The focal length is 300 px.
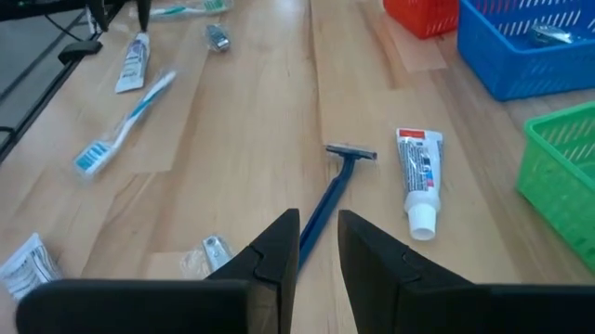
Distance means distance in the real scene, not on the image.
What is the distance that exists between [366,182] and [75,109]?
1.129ft

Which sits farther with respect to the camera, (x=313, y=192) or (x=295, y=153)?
(x=295, y=153)

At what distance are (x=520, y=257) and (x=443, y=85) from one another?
0.173 meters

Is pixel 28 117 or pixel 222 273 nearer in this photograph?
pixel 222 273

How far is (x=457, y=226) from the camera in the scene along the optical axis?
204 millimetres

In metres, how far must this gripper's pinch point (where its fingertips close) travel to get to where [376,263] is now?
0.040

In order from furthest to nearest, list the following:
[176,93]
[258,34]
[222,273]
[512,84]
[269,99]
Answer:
[258,34]
[176,93]
[269,99]
[512,84]
[222,273]

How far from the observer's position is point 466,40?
0.961ft

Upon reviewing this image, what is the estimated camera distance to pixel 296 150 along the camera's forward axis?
26.6 centimetres

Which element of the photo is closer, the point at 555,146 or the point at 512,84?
the point at 555,146

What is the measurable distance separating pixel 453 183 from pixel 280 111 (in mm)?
167

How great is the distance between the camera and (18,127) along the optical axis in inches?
13.57

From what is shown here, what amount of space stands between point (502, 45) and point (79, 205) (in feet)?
1.239

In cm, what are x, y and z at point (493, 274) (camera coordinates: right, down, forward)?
(12.1, 6.4, 18.3)

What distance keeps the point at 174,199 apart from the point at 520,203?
26.0cm

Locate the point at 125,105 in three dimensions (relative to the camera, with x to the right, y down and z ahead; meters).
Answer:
(-0.194, -0.074, 0.344)

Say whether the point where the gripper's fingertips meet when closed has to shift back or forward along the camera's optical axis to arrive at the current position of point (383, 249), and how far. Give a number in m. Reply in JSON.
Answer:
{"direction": "back", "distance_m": 0.035}

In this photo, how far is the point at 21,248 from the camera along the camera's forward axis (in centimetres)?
22.7

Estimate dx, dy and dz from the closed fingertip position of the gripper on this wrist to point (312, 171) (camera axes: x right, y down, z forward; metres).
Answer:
(0.004, -0.017, 0.141)

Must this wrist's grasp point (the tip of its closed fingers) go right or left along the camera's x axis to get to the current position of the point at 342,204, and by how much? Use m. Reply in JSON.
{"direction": "right", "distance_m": 0.025}

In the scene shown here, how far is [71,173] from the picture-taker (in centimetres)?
28.7

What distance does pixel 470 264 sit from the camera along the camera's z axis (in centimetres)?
18.8

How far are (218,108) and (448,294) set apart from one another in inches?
11.96

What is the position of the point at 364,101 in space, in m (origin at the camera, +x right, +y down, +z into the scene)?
(0.068, -0.066, 0.294)

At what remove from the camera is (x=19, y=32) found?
1.813 metres

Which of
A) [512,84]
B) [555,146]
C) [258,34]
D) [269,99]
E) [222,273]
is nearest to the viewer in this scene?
[222,273]

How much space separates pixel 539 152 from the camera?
0.173m
